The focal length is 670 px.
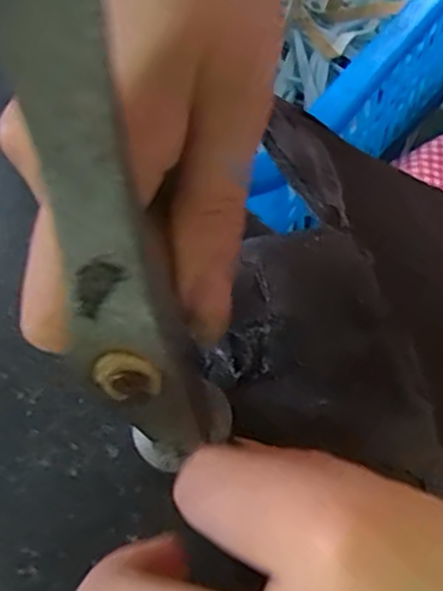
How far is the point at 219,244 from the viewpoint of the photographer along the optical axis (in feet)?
0.522

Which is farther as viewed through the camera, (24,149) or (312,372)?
(312,372)

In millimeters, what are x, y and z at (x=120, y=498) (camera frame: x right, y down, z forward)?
(-30, 60, 201)

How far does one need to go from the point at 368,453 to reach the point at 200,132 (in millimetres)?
101

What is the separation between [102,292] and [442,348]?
0.129 metres

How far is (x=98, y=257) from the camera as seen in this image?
0.128 metres

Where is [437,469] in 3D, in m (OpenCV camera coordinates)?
(0.060, 0.049, 0.184)

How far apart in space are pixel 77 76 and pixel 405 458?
13.4 centimetres

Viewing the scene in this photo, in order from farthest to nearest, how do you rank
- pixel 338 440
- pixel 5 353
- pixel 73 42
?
pixel 5 353 > pixel 338 440 > pixel 73 42

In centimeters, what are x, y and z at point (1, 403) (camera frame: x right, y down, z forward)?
(-7.1, 3.5, 22.2)

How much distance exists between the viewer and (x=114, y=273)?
129 millimetres

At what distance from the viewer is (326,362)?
21.0 centimetres

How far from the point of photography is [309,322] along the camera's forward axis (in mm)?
221

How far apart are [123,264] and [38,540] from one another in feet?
0.356

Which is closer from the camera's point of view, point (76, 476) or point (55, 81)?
point (55, 81)

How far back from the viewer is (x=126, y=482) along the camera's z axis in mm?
203

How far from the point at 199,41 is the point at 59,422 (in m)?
0.127

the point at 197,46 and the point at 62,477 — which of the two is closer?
the point at 197,46

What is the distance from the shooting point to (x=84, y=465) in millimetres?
207

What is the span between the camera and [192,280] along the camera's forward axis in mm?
157

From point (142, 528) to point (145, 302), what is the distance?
0.092m

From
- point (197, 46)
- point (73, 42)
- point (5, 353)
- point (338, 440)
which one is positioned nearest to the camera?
point (73, 42)

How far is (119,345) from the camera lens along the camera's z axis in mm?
136
